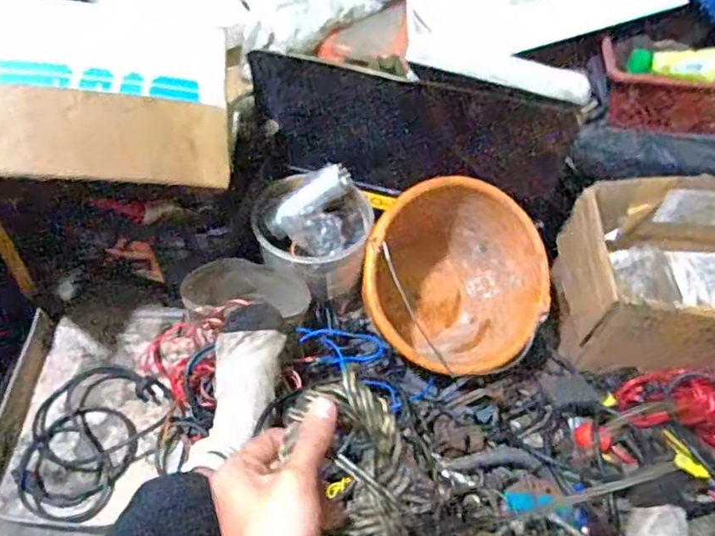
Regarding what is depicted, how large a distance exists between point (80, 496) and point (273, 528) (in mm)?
551

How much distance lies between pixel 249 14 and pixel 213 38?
0.217 meters

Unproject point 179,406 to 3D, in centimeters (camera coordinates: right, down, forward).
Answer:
(-24.6, 19.1, 78.1)

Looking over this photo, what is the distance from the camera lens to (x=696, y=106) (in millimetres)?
839

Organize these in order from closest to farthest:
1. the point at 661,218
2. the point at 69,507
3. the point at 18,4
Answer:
1. the point at 18,4
2. the point at 69,507
3. the point at 661,218

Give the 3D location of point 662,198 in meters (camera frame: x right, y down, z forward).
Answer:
(0.408, -0.091, 0.859)

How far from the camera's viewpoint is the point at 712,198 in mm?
865

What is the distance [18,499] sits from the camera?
0.709 metres

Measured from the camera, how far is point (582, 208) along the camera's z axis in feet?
2.747

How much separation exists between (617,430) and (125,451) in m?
0.659

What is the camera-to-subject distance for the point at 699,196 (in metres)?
0.866

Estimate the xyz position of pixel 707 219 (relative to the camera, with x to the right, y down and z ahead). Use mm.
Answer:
(481, -63, 886)

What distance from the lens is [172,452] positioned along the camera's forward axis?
0.763m

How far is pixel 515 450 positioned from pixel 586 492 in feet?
0.316

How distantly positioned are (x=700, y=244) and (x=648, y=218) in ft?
0.307

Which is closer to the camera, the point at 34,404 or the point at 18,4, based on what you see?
the point at 18,4

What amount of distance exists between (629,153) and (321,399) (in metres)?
0.703

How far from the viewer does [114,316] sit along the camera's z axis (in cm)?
94.7

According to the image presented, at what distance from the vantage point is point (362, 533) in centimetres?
62.1

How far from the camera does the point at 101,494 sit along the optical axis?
2.381 ft

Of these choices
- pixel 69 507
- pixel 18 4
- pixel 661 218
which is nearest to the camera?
pixel 18 4

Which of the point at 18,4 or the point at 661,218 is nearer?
the point at 18,4
